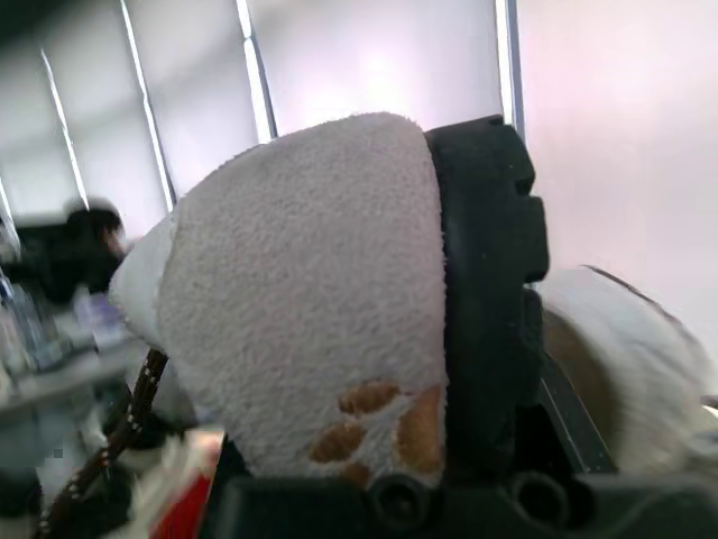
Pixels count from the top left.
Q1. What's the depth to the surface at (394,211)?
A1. About 6.6 centimeters

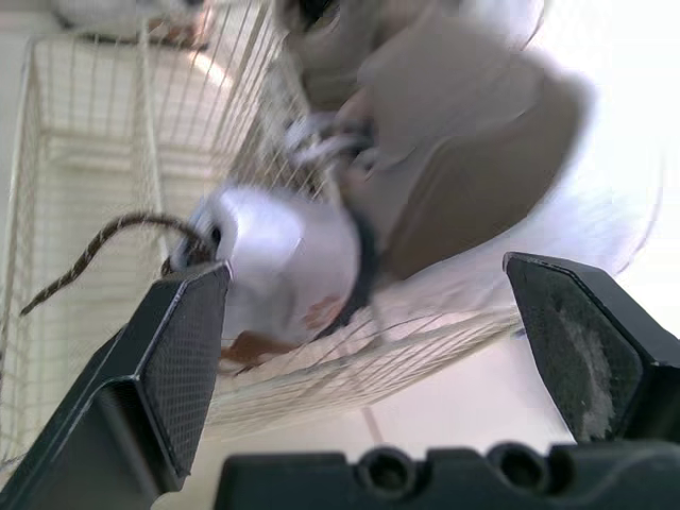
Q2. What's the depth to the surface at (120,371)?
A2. About 6.0 centimeters

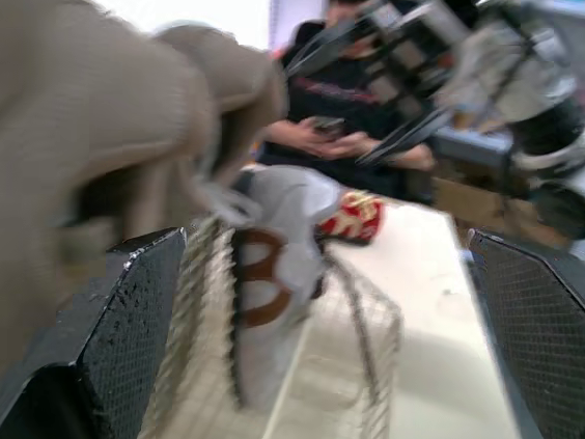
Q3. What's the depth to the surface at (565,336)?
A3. About 6.7 centimeters

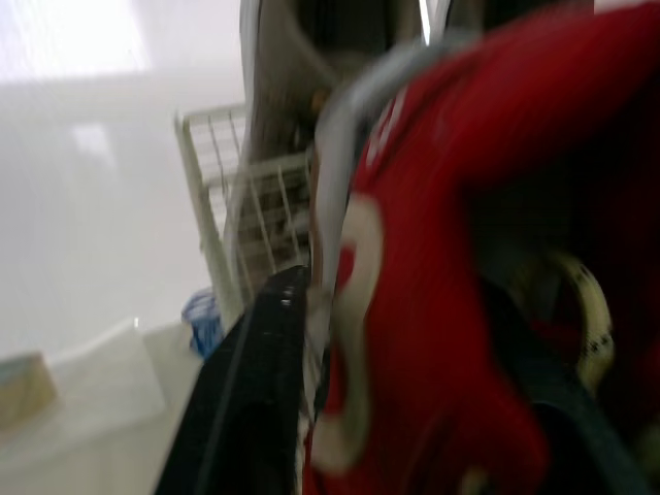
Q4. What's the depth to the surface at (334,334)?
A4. About 8.0 centimeters

